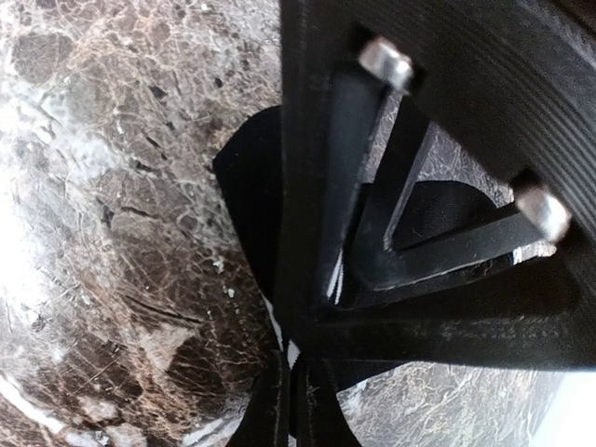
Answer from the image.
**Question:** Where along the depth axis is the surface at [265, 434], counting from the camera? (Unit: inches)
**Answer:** 2.5 inches

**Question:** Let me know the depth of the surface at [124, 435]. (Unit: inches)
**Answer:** 2.8 inches

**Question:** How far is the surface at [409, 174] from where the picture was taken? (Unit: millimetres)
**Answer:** 81 millimetres

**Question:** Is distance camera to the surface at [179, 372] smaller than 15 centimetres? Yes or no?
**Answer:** yes

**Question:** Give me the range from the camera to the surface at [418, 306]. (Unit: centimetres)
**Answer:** 4.9 centimetres

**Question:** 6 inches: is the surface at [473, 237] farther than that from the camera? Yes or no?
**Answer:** no

